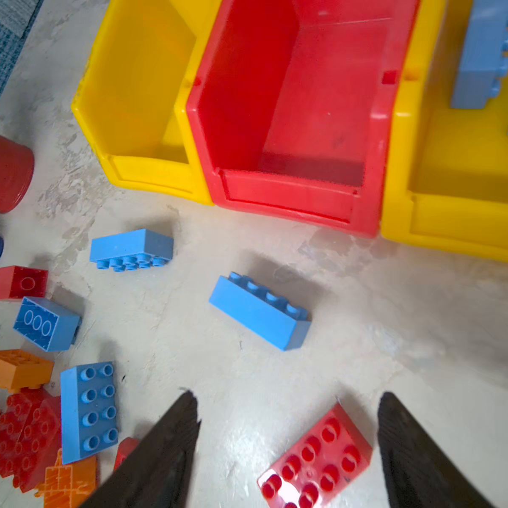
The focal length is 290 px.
Horizontally speaking, is the blue studded plastic brick right of the tool tip? Answer yes or no.
Answer: no
Please estimate how far the blue studded plastic brick lies ahead of the gripper tips along its pointing axis. Roughly is fine. Don't use digits.
Answer: eighty-seven millimetres
Side offset from my fingertips to the red open-front plastic bin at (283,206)? Roughly is fine. Don't use digits.
Answer: four millimetres left
